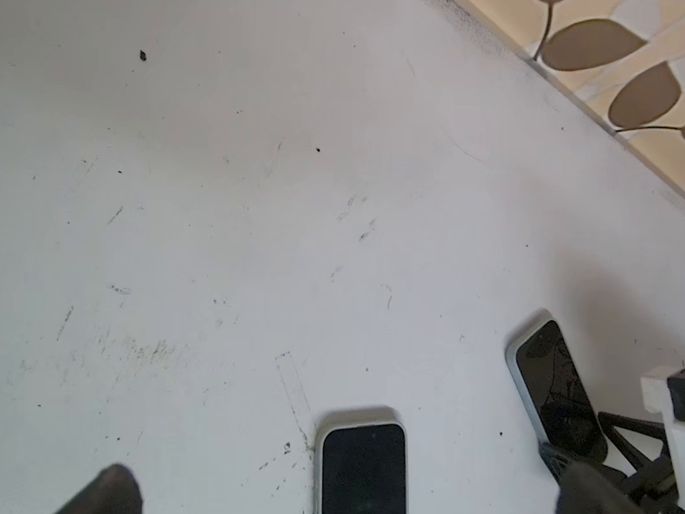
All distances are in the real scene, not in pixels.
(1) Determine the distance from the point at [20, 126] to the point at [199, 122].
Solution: 0.107 m.
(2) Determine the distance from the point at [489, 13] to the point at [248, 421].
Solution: 0.476 m.
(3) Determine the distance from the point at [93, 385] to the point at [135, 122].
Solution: 0.163 m.
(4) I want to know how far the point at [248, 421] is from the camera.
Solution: 0.301 m.
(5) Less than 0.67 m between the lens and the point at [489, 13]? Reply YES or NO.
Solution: YES.
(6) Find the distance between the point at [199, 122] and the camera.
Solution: 0.316 m.
